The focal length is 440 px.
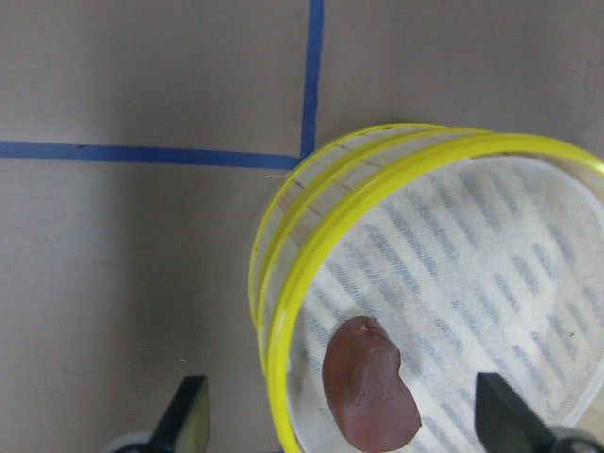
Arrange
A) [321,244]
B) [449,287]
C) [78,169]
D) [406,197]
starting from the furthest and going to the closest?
[78,169]
[449,287]
[406,197]
[321,244]

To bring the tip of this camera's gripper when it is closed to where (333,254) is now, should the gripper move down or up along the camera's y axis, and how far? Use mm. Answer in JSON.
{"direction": "up", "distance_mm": 44}

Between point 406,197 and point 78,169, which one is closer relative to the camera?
point 406,197

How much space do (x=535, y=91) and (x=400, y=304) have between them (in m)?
0.199

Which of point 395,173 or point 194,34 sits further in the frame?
point 194,34

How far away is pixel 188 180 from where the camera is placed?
0.944 ft

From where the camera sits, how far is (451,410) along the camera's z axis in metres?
0.272

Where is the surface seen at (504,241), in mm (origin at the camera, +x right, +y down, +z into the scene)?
(113, 9, 249)

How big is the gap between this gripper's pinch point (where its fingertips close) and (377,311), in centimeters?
8.7

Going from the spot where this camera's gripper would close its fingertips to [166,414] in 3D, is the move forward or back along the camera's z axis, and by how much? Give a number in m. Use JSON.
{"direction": "back", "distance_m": 0.040}

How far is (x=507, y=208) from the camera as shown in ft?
0.793

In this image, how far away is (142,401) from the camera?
0.323 metres

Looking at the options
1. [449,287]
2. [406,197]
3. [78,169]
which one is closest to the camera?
[406,197]

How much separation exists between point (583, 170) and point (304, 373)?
18.1 cm

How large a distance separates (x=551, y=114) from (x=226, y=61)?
243 mm

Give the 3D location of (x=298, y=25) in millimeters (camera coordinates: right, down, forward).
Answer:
(-5, -127, 276)

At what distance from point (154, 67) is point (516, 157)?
0.214m

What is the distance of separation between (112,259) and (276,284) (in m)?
0.139

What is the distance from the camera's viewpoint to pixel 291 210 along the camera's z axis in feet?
0.776

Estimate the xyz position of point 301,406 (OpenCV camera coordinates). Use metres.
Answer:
(-0.002, 0.096, 0.231)

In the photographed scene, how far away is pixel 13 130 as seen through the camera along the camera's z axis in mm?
260

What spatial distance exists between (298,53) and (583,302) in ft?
0.778

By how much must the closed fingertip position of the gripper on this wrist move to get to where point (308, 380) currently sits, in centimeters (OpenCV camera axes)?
(-1.1, 2.4, 7.1)

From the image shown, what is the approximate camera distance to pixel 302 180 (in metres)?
0.273

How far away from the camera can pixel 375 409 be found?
209 millimetres

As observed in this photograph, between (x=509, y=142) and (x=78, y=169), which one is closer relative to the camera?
(x=509, y=142)

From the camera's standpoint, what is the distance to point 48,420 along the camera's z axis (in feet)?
1.026
